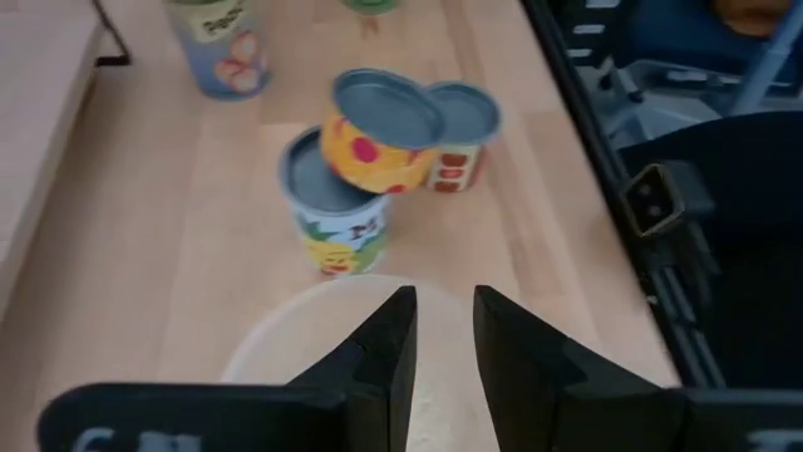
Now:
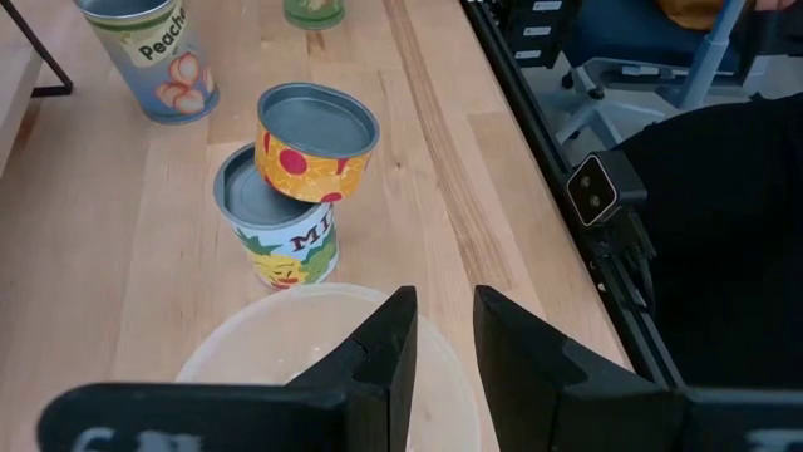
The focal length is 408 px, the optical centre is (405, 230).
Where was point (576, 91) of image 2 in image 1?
[615, 93]
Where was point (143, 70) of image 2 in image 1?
[204, 46]
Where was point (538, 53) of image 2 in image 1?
[589, 52]
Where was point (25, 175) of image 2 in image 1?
[85, 142]
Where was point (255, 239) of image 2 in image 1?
[315, 224]
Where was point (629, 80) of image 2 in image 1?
[674, 86]
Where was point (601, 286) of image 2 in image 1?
[653, 299]
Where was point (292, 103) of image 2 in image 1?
[364, 89]
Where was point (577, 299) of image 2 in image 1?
[627, 310]
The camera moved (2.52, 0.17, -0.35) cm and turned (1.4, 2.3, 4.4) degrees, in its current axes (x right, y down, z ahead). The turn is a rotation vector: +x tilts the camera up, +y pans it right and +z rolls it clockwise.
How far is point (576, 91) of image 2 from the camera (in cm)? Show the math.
Match in image 1: (615, 93)
Lens distortion: small
With the camera's turn undone = (615, 93) rotated by (-1.4, -2.3, -4.4) degrees = (583, 92)
Disparity in x = 583 − 576 = 7 px, too small to triangulate
Estimated depth ≈ 149.4 cm
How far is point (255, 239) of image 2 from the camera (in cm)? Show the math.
Match in image 1: (315, 224)
Lens distortion: small
With the camera's turn undone = (315, 224) rotated by (-1.4, -2.3, -4.4) degrees = (298, 242)
Disparity in x = 298 − 255 = 43 px
Pixels from centre = 298 − 405 = -107 px
Depth = (focal length × move right − pixels from centre × move ahead) / disparity = (408 × 2.52 − (-107) × (-0.35)) / 43 = (1028.16 − 37.45) / 43 = 990.71 / 43 = 23.0 cm
